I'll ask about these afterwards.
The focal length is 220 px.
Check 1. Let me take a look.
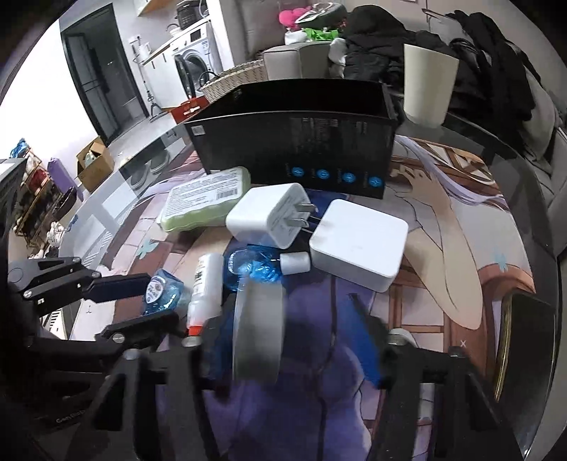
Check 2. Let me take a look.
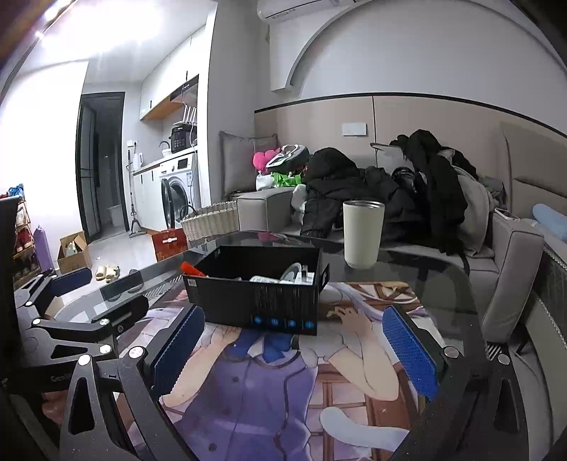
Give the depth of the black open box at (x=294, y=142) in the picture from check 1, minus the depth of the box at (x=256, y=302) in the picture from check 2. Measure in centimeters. -10.1
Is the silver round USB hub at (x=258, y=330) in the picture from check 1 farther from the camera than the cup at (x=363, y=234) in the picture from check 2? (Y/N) N
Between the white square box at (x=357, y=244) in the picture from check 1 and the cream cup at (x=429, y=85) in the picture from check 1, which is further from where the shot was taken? cream cup
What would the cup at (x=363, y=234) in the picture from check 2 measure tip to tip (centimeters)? 14.7
